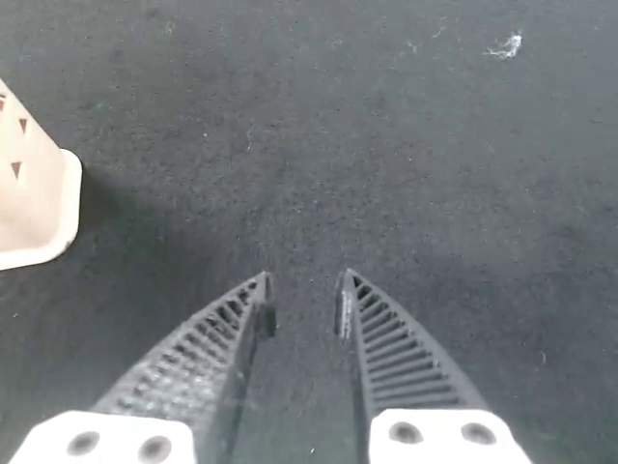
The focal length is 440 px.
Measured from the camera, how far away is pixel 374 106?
0.25 m

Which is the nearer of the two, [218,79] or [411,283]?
[411,283]

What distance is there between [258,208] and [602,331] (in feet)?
0.53

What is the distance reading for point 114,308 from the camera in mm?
207

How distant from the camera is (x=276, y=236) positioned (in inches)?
8.49

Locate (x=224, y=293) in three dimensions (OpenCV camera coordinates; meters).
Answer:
(-0.037, 0.032, 0.205)

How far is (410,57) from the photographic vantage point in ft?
0.86

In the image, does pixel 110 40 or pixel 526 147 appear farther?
pixel 110 40

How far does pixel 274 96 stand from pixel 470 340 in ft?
0.55

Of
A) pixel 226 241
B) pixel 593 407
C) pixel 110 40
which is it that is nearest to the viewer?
pixel 593 407

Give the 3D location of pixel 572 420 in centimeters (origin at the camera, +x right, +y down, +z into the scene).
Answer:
(10.4, 7.5, 16.9)

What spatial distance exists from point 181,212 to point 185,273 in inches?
1.35

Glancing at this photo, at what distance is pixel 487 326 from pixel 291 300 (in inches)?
3.35

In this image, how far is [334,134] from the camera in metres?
0.24

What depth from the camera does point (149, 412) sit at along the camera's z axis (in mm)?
83

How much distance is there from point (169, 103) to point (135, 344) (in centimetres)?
14.2

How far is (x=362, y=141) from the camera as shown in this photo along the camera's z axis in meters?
0.24

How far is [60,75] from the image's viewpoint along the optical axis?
0.28m

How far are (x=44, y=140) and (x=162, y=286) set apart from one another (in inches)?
3.84

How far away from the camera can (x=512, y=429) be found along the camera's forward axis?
0.554 ft

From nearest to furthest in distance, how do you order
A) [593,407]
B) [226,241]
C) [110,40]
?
[593,407]
[226,241]
[110,40]

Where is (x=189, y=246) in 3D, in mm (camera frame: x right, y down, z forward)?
(-56, 10, 218)
